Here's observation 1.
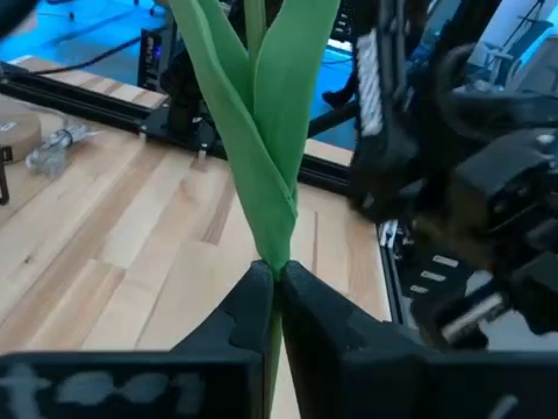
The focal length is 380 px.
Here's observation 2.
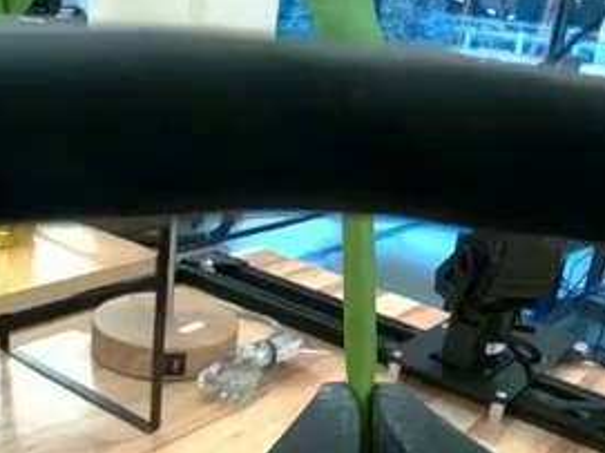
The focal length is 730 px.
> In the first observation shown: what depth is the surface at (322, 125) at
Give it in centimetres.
approx. 61.6 cm
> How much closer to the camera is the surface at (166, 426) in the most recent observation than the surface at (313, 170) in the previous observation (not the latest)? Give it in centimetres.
12.6 cm
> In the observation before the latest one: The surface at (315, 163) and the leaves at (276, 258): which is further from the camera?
the surface at (315, 163)
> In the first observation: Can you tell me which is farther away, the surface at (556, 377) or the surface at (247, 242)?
the surface at (247, 242)
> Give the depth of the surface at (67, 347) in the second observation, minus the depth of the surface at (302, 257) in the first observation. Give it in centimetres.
15.8 cm
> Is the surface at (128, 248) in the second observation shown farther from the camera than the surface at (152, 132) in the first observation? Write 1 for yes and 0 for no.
0
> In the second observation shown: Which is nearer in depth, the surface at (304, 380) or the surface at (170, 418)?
the surface at (170, 418)
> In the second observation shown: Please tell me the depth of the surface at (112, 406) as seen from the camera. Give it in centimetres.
approx. 58.0 cm
